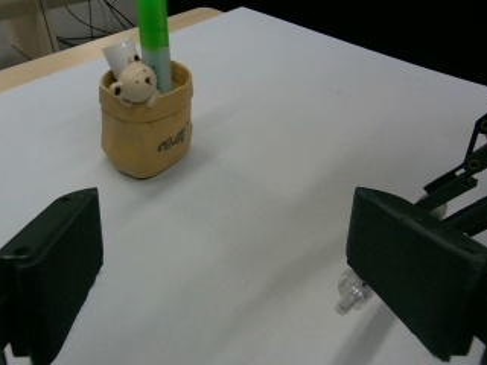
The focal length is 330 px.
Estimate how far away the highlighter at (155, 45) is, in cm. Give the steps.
True span ≈ 2.2 cm
Endpoints: (142, 47), (168, 45)
Span in pixels = sqrt((168 - 142)^2 + (47 - 45)^2) = 26 px
Distance = focal length * true span / span in pixels = 330 * 2.2 / 26 = 27.9 cm
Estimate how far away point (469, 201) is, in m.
0.29
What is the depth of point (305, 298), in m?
0.22
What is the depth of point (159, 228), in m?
0.26
